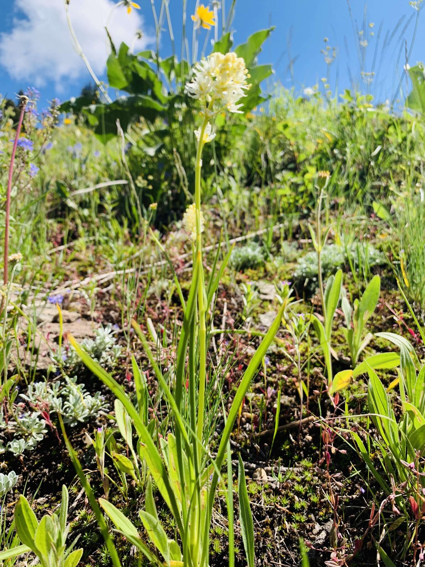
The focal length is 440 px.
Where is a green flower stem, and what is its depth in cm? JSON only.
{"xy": [201, 288], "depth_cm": 28.6}
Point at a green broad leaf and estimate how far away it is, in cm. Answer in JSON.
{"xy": [140, 430], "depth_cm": 25.9}
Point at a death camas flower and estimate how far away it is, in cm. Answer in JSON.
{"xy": [219, 83], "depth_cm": 29.0}
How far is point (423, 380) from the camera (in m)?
0.365
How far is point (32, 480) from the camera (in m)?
0.423
